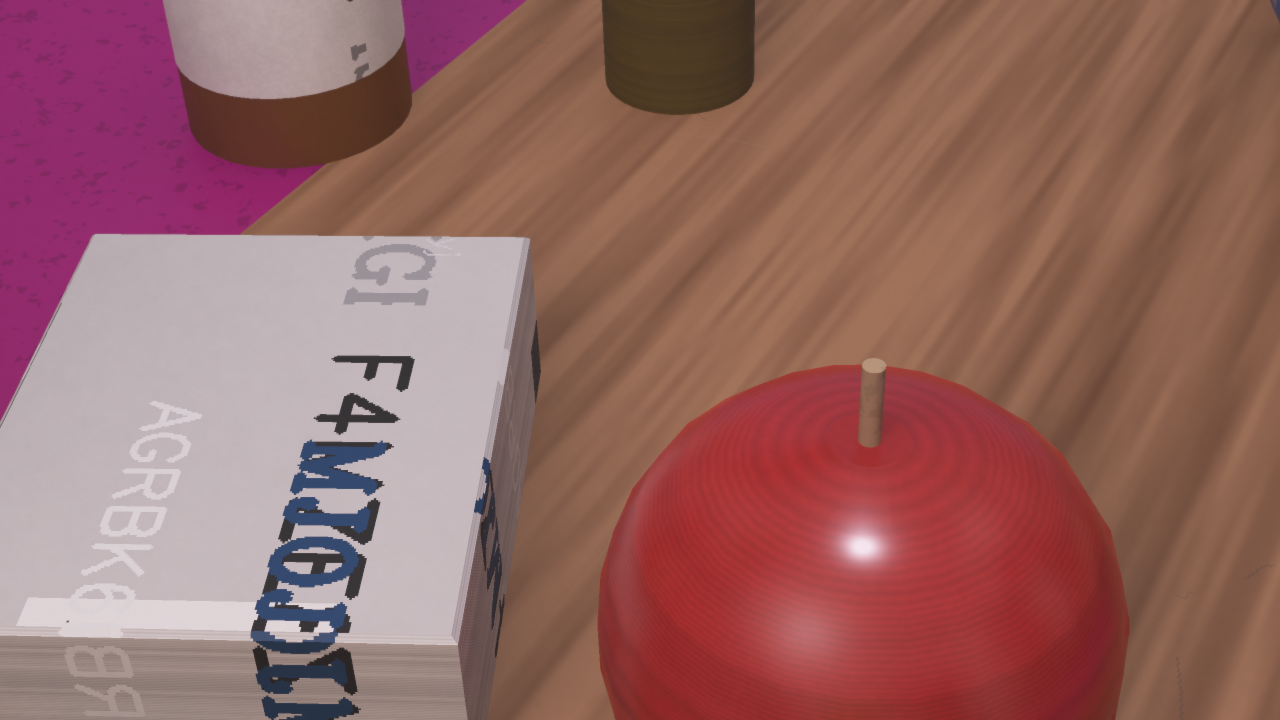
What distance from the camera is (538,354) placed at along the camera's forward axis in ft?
0.971

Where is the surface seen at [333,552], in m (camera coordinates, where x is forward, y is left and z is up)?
(0.231, 0.038, -0.024)

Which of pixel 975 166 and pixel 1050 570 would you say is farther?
pixel 975 166

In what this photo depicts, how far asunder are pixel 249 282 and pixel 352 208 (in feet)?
0.216

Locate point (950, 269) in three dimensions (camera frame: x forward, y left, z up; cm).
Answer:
(31.9, -5.3, 1.5)

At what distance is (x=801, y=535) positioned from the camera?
0.635 feet

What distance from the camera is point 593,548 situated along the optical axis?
26.9 cm

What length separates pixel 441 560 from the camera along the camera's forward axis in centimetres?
22.9

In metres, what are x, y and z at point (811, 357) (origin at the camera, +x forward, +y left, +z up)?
(0.302, -0.027, 0.000)

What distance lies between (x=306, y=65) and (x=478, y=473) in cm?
12.4

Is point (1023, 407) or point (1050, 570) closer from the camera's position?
point (1050, 570)

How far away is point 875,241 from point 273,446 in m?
0.123

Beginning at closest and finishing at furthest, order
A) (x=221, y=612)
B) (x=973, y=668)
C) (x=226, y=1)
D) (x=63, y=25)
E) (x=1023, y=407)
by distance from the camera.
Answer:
(x=973, y=668)
(x=221, y=612)
(x=1023, y=407)
(x=226, y=1)
(x=63, y=25)

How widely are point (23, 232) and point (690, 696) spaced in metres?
0.191

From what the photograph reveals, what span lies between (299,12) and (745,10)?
83mm

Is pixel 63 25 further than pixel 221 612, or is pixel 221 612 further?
pixel 63 25

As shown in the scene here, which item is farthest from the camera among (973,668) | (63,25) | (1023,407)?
(63,25)

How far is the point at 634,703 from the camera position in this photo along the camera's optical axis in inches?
8.05

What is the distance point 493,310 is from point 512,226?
0.219 feet

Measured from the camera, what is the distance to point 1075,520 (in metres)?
0.202

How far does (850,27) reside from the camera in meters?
0.386

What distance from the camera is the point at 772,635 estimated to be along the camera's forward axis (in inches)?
7.52

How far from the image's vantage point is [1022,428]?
209 millimetres
